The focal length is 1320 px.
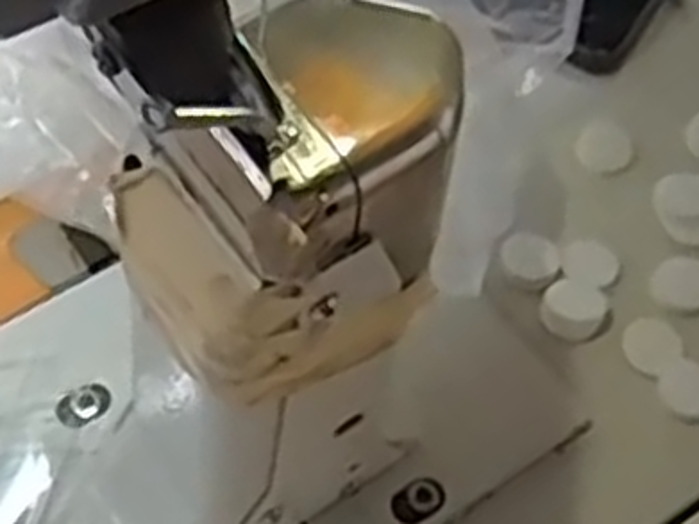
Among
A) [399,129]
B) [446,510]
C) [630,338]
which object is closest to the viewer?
[399,129]

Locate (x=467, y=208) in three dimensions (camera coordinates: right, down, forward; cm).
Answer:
(3.4, -1.6, 38.9)

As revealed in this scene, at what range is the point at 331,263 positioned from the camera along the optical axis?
0.28m

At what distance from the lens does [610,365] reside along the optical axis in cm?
44.7

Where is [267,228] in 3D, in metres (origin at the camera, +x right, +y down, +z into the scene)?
(-0.017, -0.007, 0.267)

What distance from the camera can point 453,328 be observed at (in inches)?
17.47

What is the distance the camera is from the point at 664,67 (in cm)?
56.1

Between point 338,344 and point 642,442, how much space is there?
0.16 meters

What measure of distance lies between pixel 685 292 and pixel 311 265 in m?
0.23

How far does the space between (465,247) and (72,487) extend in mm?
140

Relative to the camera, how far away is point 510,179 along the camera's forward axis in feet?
1.28

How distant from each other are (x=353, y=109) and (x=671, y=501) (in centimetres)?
21.4

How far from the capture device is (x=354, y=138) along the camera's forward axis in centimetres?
27.2

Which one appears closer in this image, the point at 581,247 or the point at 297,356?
the point at 297,356

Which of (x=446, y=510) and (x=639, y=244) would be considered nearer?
(x=446, y=510)

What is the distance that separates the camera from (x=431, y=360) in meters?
0.43

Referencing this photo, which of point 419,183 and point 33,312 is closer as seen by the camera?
point 419,183

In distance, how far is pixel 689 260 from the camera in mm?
469

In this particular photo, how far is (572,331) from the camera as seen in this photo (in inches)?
17.75

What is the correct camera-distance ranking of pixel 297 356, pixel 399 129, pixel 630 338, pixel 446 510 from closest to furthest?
pixel 399 129
pixel 297 356
pixel 446 510
pixel 630 338

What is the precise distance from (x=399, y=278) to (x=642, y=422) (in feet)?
0.53

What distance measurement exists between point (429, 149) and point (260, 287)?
4.6cm

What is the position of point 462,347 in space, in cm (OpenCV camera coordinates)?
(3.7, 2.8, 44.1)
